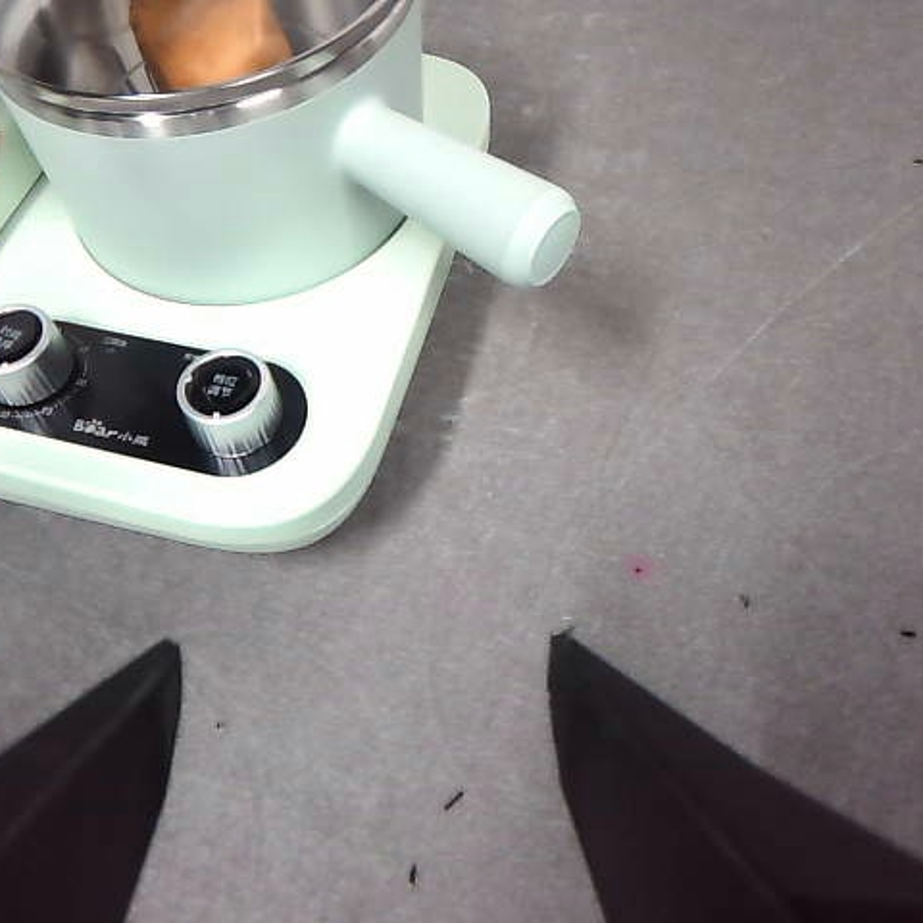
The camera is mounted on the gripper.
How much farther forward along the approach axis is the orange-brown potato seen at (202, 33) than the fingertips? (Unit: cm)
~22.5 cm
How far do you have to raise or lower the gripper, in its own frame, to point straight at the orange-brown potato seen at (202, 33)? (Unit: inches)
up: 3.9 in
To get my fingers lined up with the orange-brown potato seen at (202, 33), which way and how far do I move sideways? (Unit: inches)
left: 2.1 in
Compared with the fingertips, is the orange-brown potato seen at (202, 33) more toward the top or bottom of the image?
top
